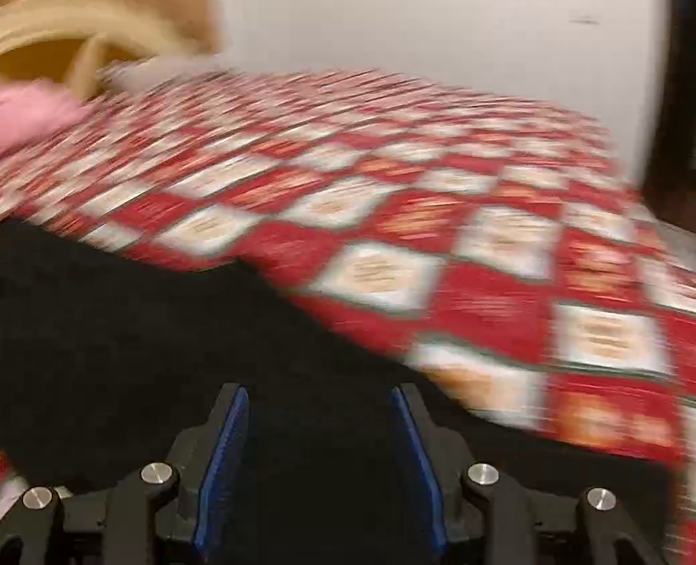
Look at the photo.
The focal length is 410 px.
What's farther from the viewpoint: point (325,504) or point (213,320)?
point (213,320)

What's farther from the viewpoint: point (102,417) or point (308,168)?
point (308,168)

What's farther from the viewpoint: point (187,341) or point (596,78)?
point (596,78)

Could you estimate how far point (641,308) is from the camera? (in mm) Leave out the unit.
286

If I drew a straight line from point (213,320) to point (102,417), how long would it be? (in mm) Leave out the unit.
100

